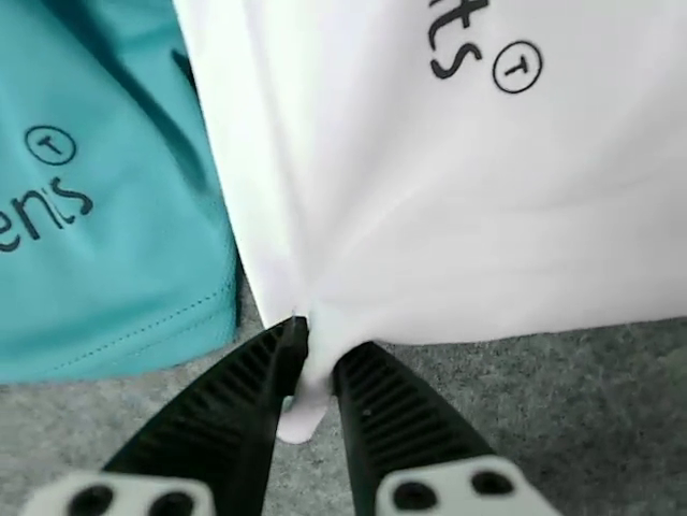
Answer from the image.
- Measured from the camera, is the spot at (x=417, y=484) farther than the spot at (x=654, y=484)? True or false?
- false
- Distance of the spot at (x=87, y=331) relative to the spot at (x=245, y=421)?
- 9.0 centimeters
- Checking: how far is the spot at (x=87, y=331) from my camera right now?
- 15.7 centimeters
- What is the true 3D distance from the spot at (x=654, y=484) to the spot at (x=101, y=290)?
- 19.1 centimeters
- Out of the spot at (x=61, y=158) and the spot at (x=245, y=421), which is closer in?
- the spot at (x=245, y=421)
- Depth estimate for the spot at (x=68, y=407), please.
- 17.3 centimeters
- Report the depth value at the spot at (x=101, y=290).
- 15.6 centimeters
